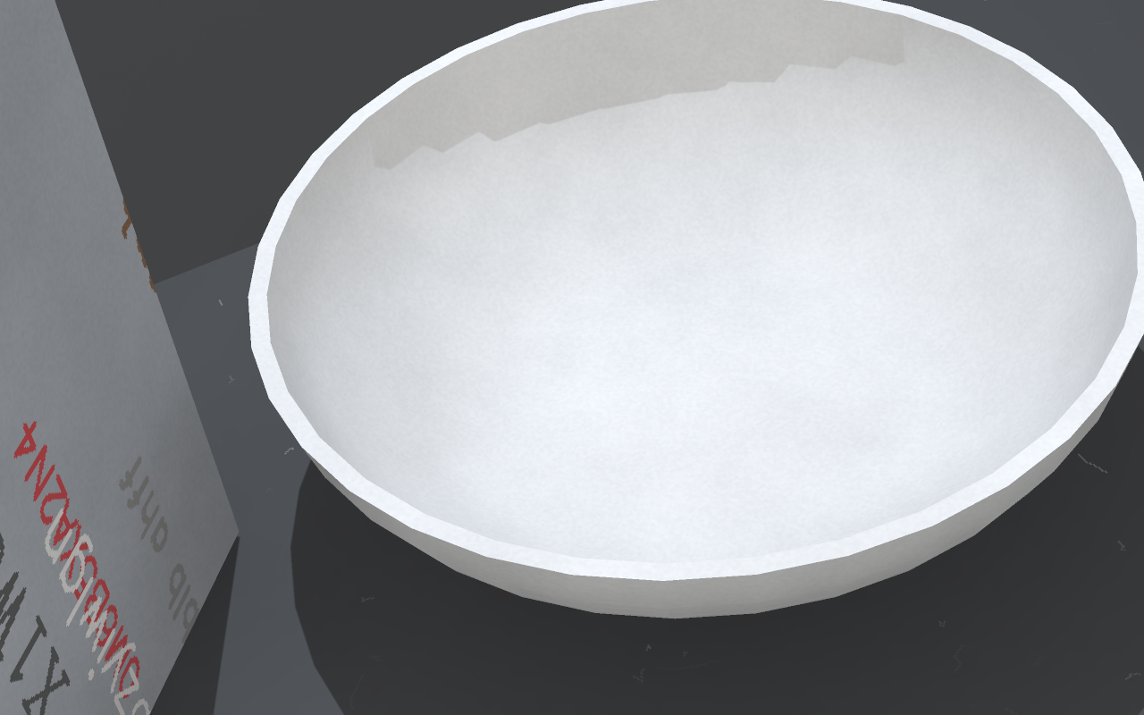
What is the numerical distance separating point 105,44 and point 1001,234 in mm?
449

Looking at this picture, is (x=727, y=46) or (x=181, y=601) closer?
(x=181, y=601)

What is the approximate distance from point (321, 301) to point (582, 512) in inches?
2.23

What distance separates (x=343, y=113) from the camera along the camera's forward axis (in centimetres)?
76.8

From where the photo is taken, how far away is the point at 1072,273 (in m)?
0.318

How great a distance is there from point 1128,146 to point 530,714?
0.165 meters

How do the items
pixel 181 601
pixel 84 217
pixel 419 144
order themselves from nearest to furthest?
1. pixel 84 217
2. pixel 181 601
3. pixel 419 144

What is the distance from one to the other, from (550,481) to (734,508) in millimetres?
31

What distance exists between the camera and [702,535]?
30.9 centimetres

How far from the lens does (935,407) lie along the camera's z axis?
0.324 metres

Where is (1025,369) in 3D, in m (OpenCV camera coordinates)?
(0.072, 0.002, 0.315)

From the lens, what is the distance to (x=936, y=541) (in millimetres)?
266

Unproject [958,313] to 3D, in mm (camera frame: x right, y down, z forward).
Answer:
(65, -7, 334)

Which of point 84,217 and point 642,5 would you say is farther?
point 642,5

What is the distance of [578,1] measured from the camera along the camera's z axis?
78.8 centimetres

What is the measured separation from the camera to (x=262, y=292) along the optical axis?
31.2 cm

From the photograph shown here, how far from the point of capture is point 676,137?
36.6cm

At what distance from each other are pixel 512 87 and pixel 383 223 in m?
0.037

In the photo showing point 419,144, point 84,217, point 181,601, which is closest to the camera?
point 84,217

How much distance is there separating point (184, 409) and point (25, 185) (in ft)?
0.193

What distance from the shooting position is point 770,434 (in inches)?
12.74

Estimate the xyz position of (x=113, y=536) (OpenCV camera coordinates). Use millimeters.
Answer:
(-66, 26, 285)

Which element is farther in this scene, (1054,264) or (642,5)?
(642,5)
